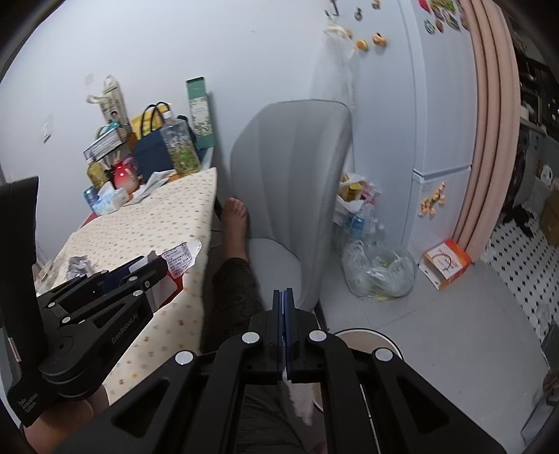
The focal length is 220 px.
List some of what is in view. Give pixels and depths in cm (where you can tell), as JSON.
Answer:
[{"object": "red-and-white wrapper", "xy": [180, 258], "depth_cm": 18.8}, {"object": "thin white scrap", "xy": [301, 402]}, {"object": "round white bin", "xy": [384, 341], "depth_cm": 44.7}, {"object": "dotted tablecloth", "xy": [157, 217], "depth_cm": 45.7}]

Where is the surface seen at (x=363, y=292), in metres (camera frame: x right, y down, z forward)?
(0.406, 0.254, 0.956)

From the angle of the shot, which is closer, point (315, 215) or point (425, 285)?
point (315, 215)

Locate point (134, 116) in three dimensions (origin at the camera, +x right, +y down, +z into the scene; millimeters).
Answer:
(-734, -624, 772)

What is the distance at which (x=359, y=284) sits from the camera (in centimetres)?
94.0

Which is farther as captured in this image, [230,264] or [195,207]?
[230,264]

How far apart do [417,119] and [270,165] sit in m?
0.566

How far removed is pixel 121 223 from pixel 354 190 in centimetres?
106.4

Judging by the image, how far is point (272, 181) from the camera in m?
0.646

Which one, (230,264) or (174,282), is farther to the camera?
(230,264)

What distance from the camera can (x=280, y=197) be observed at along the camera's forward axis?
2.129ft

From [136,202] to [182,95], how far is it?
0.613 m

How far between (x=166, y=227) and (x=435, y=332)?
3.677 ft

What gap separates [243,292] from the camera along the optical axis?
1.666 feet

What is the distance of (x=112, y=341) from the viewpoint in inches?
2.84

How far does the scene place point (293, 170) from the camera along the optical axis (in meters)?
0.560

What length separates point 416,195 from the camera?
2.428 feet

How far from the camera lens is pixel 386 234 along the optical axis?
1.065 m
